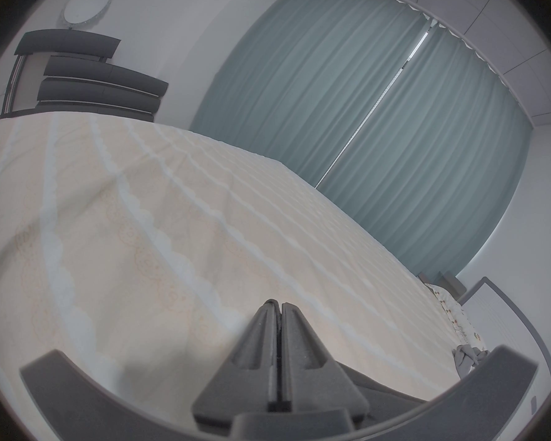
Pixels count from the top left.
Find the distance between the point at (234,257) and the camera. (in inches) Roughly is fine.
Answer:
6 in
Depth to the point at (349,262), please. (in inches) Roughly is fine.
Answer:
12 in
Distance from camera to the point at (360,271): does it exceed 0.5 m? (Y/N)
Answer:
N
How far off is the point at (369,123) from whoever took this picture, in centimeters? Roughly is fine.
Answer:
105 cm
